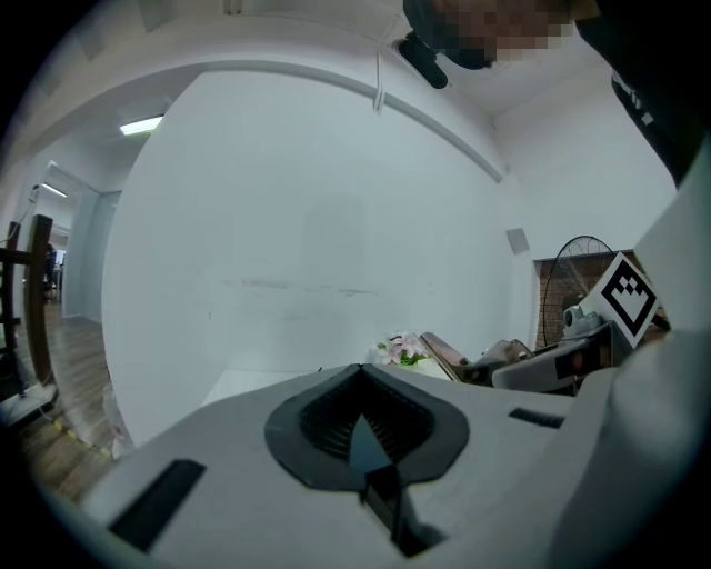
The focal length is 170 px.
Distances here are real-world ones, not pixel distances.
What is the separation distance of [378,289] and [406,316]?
170mm

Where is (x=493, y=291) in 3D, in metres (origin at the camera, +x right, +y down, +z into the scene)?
(0.920, 0.058, 0.944)

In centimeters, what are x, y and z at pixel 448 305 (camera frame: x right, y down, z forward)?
(44.7, 10.8, 75.7)

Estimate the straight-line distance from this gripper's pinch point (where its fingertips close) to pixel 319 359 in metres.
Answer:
0.487

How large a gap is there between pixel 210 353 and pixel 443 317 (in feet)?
3.087

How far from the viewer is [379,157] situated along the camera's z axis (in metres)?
0.637

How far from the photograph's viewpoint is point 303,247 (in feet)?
1.714

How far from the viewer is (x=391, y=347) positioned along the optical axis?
0.455m

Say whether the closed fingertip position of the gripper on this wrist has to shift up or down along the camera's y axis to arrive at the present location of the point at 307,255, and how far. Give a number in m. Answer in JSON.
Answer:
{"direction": "up", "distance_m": 0.144}

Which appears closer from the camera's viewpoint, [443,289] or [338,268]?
[338,268]

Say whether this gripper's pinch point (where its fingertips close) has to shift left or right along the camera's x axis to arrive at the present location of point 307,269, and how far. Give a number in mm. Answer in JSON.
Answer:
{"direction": "left", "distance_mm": 167}

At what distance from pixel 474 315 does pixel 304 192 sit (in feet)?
3.440

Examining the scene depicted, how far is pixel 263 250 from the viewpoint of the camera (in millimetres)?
477

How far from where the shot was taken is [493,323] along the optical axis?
946 millimetres

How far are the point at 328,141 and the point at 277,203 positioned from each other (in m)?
0.350

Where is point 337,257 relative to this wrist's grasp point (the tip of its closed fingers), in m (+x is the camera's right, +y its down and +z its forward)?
(-0.074, -0.141, 0.452)

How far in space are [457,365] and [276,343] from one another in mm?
499

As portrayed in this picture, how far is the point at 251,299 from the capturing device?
1.513 ft

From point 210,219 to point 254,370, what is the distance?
0.503 metres

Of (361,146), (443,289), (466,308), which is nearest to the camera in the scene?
(361,146)

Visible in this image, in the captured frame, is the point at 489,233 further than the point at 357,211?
Yes

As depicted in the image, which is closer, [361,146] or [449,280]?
[361,146]

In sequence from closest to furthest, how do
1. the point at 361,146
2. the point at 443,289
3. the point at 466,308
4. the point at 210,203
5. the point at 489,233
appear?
the point at 210,203
the point at 361,146
the point at 443,289
the point at 466,308
the point at 489,233

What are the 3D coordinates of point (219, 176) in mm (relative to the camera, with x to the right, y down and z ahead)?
(-464, -363, 415)

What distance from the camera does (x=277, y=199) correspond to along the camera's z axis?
19.33 inches

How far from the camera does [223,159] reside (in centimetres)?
41.6

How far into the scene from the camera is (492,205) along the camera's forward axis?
1.001m
